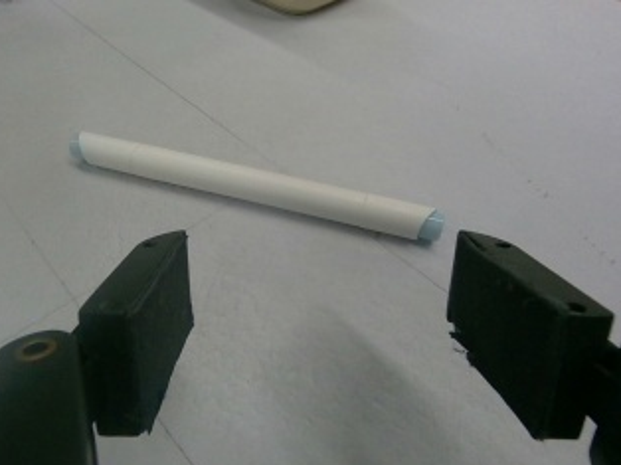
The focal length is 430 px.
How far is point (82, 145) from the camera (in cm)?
17.1
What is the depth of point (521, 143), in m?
0.197
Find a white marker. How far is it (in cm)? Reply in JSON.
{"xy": [254, 185], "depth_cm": 16.1}
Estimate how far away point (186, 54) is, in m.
0.239
